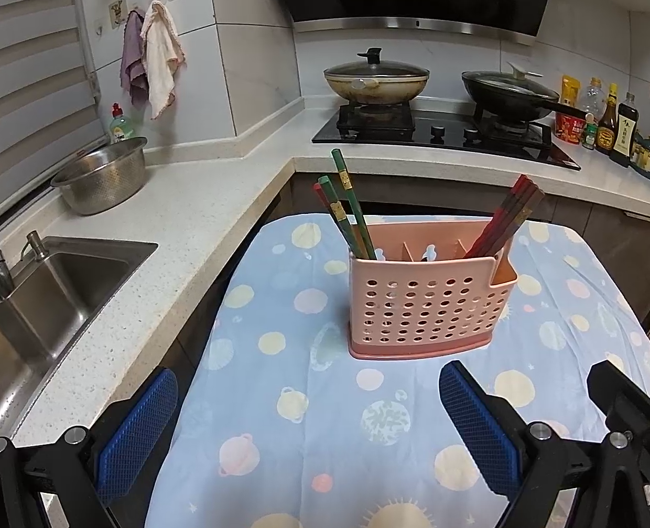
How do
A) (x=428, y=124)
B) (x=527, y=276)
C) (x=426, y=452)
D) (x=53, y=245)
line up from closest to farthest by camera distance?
(x=426, y=452) → (x=527, y=276) → (x=53, y=245) → (x=428, y=124)

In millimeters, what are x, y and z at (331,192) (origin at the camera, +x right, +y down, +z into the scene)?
(5, -49, 215)

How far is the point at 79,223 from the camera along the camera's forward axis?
59.0cm

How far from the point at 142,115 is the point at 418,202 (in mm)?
782

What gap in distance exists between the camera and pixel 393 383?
0.33 m

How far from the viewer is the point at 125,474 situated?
6.1 centimetres

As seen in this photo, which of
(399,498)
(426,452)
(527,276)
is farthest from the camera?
(527,276)

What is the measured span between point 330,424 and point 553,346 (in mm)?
307

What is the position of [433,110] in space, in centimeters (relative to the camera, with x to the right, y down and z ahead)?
(41.5, -57.9, 107.5)

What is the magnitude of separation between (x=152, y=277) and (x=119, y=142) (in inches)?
22.38

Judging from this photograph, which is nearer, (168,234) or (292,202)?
(168,234)

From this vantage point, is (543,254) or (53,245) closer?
(543,254)

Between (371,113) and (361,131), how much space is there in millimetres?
120

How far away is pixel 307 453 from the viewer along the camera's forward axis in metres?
0.27

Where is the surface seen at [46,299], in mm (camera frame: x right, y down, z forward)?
(-612, 75, 513)

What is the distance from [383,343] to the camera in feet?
1.14

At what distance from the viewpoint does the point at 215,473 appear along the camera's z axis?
0.26 meters

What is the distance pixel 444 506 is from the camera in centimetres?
21.9

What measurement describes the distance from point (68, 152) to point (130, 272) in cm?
59.8

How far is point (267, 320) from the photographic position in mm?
413

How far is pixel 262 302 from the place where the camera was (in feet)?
1.44

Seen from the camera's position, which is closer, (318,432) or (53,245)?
(318,432)

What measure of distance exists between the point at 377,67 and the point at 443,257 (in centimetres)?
70.8
